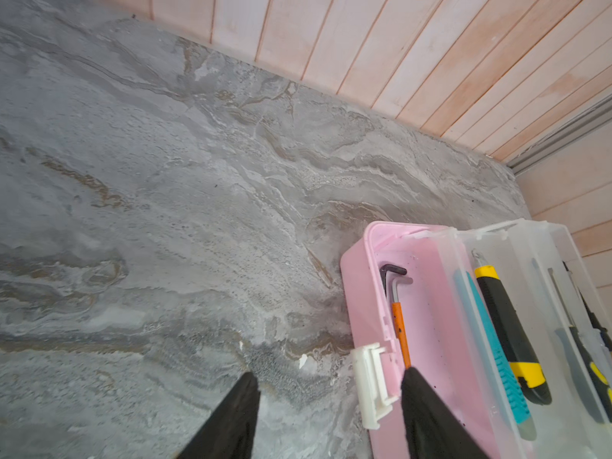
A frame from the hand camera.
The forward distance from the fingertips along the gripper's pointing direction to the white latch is 6.2 centimeters.
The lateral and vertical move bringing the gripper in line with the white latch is 3.8 centimeters to the right and 10.9 centimeters down.
